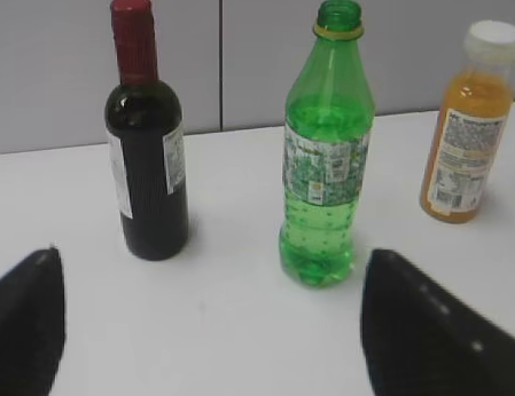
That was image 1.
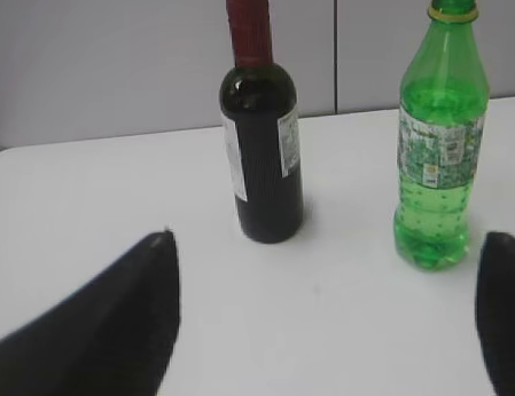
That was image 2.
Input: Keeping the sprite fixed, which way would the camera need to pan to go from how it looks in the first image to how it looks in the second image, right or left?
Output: Left
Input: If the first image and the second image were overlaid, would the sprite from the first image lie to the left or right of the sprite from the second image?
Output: Left
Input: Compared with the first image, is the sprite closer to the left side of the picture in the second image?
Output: No
